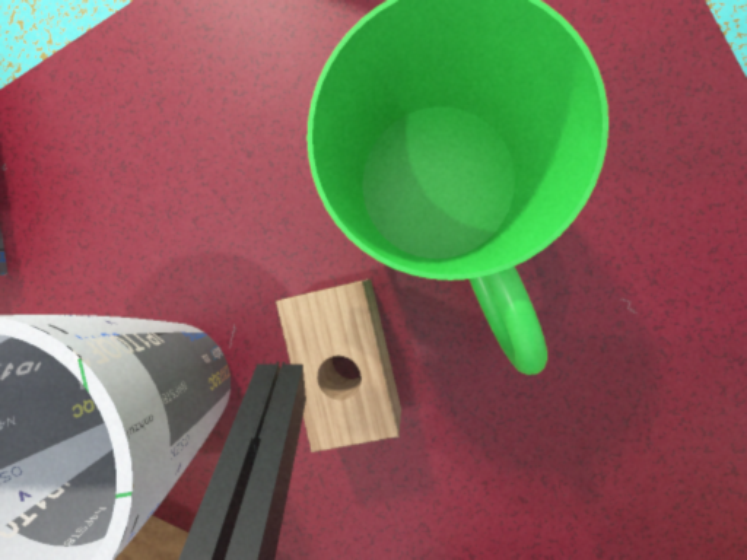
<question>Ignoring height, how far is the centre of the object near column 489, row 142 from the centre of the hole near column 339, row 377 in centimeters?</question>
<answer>9.5</answer>
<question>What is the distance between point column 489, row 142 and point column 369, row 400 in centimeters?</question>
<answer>12.7</answer>
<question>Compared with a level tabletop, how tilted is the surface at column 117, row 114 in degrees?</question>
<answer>0</answer>
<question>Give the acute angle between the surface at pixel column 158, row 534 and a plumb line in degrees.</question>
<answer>0</answer>
